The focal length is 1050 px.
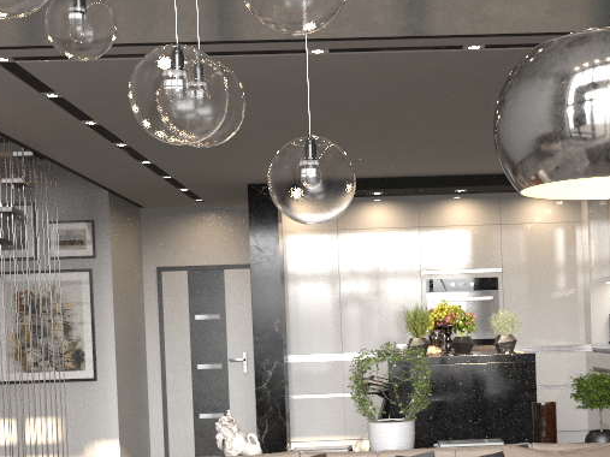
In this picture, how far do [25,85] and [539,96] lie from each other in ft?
15.6

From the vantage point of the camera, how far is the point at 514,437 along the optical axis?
622 centimetres

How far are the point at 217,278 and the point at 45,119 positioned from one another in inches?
169

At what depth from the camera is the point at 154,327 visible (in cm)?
1072

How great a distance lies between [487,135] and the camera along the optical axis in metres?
7.30

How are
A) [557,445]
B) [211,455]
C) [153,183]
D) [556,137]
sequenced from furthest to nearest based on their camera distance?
[211,455], [153,183], [557,445], [556,137]

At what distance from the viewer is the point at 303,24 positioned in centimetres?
235

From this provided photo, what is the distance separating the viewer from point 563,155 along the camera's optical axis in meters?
1.37

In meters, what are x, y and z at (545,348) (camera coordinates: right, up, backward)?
(2.18, -1.08, -9.36)

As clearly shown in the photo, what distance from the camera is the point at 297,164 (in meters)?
2.82

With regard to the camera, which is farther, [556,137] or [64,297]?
[64,297]

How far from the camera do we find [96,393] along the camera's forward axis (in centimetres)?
949

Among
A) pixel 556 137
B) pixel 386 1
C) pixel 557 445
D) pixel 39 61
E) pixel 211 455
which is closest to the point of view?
pixel 556 137

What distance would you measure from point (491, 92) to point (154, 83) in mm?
3746

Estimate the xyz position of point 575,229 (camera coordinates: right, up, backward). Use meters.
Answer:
(2.45, 0.00, -9.43)

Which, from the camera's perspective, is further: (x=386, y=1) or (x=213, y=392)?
(x=213, y=392)

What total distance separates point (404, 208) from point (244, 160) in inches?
77.4

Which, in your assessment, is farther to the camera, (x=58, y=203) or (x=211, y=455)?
(x=211, y=455)

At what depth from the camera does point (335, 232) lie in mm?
9598

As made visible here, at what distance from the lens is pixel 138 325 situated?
34.3ft

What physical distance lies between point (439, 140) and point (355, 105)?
51.9 inches

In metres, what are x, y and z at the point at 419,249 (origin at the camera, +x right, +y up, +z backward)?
(1.03, -0.19, -9.52)

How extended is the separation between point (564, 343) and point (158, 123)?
737 cm
